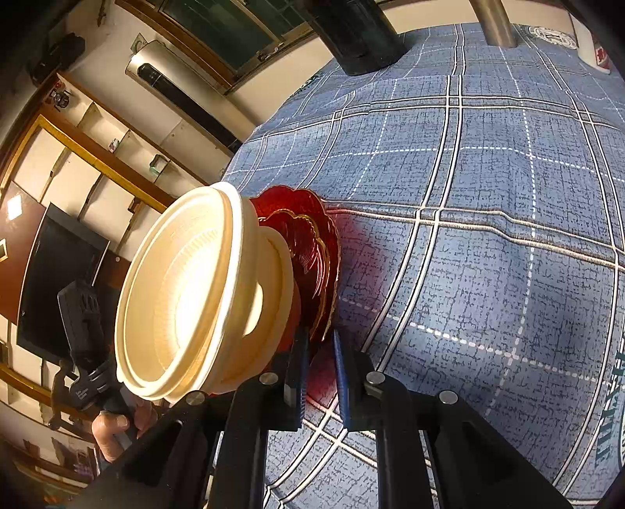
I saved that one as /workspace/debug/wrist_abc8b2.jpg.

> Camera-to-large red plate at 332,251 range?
142 mm.
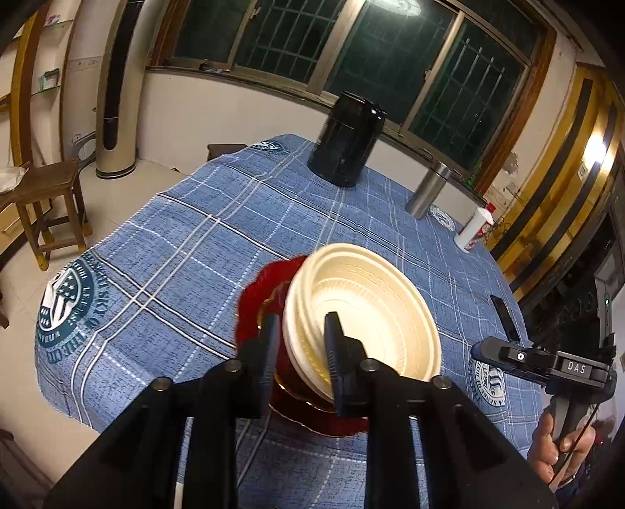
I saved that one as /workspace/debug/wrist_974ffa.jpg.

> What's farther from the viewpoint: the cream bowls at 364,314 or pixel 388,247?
Pixel 388,247.
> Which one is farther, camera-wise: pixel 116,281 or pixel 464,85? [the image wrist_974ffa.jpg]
Pixel 464,85.
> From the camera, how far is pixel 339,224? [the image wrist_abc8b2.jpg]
202 mm.
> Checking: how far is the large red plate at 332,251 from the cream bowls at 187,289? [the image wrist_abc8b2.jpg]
125 mm.
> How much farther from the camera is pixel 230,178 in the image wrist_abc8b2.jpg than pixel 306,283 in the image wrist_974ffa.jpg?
253 mm.
